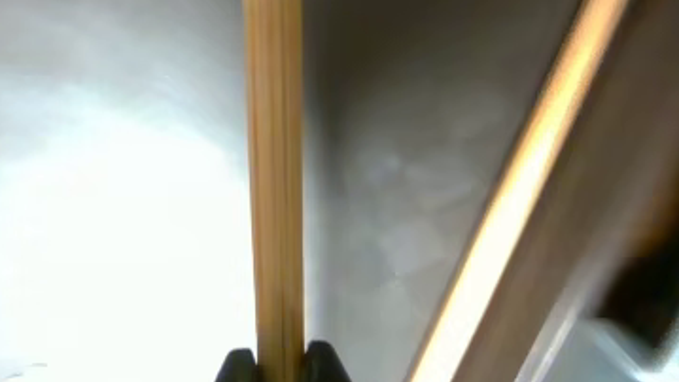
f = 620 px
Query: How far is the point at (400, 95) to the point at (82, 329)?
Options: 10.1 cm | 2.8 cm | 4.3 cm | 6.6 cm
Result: 10.1 cm
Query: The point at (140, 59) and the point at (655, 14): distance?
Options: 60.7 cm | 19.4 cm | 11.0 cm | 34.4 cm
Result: 11.0 cm
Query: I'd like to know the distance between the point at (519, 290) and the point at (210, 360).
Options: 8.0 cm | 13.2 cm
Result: 8.0 cm
